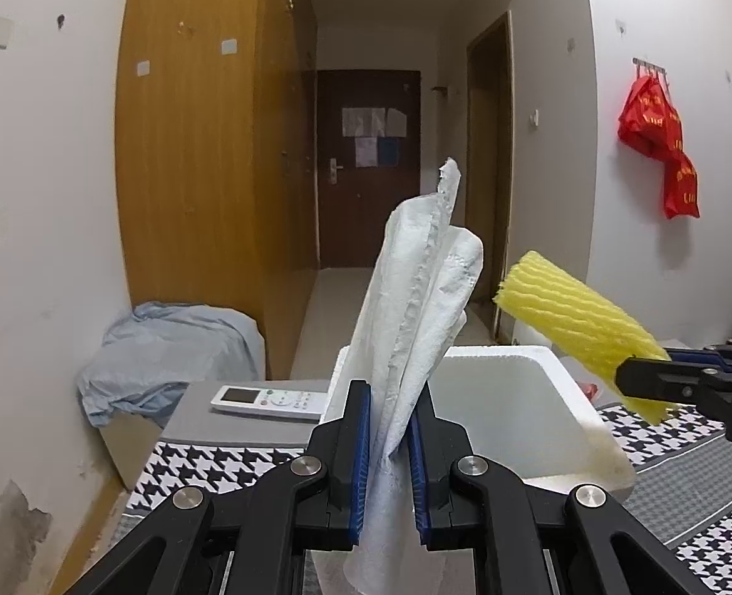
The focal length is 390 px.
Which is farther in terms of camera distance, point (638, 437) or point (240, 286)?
point (240, 286)

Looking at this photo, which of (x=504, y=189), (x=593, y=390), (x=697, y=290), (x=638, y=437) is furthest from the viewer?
(x=504, y=189)

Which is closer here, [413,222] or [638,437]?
[413,222]

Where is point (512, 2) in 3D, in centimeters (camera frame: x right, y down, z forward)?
(81.0, -168.4, 160.4)

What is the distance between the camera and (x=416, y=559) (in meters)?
0.17

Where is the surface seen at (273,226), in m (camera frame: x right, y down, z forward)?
(-0.417, -0.318, 1.688)

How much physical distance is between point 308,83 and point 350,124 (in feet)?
2.67

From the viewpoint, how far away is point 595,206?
1256mm

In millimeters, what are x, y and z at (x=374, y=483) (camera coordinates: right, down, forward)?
(2, 54, 102)

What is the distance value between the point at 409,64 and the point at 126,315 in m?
3.44

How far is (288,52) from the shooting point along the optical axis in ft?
5.85

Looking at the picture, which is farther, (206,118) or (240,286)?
(240,286)

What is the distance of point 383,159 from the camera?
3681 mm

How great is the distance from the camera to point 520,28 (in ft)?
5.23

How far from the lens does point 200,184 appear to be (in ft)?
4.17

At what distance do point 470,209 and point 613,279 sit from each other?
156.5 cm

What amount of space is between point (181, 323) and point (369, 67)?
3224mm

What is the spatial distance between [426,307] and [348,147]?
3.82 m

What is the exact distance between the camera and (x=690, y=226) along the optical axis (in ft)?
4.22

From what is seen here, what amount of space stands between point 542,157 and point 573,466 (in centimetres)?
177.5

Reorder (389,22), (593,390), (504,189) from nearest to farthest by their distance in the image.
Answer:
(593,390) < (504,189) < (389,22)

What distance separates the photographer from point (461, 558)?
16.7cm

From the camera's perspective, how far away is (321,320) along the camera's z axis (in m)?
2.74
